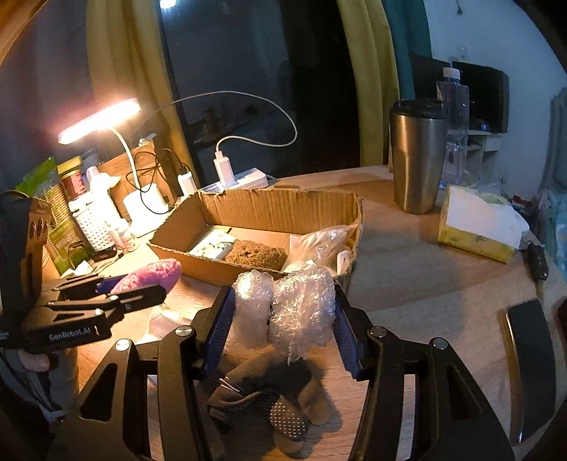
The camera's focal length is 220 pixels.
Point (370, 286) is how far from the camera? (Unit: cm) 21.8 cm.
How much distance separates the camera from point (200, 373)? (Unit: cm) 6.1 cm.
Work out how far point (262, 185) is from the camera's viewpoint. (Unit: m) 0.457 m.
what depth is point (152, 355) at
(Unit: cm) 6.3 cm.
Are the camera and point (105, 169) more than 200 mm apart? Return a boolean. True
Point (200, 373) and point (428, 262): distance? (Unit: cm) 26.0 cm.
